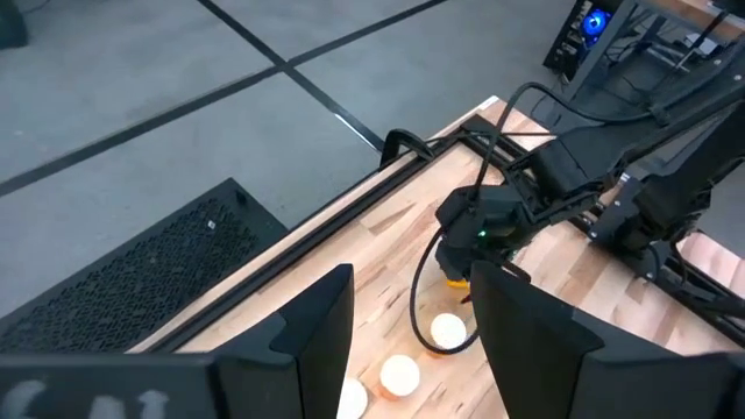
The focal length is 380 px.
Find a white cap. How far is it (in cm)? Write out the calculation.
Location: (399, 371)
Edge pixels: (386, 361), (414, 389)
Size in the image = √((414 − 386)² + (389 − 361)²) = 40 px
Physical size ≈ 4.7 cm
Depth = focal length × physical size ÷ size in the image = 380 × 4.7 ÷ 40 = 44.6 cm
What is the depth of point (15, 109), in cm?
174.1
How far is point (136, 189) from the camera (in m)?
1.580
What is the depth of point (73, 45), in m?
2.042
